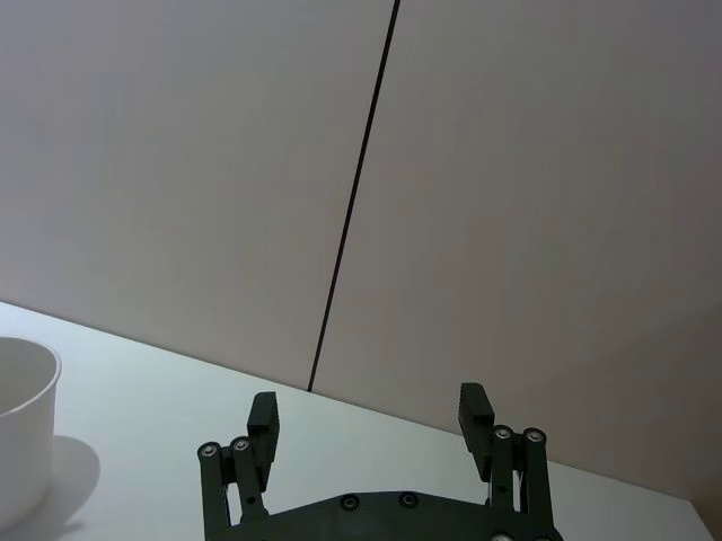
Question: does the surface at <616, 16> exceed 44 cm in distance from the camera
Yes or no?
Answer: No

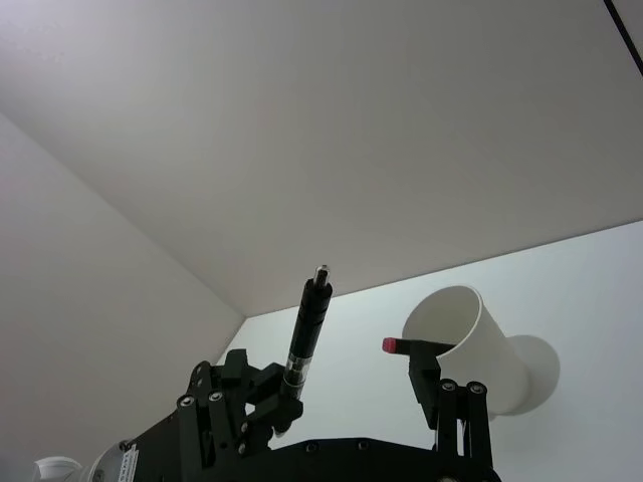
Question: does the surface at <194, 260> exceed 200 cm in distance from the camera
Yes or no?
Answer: No

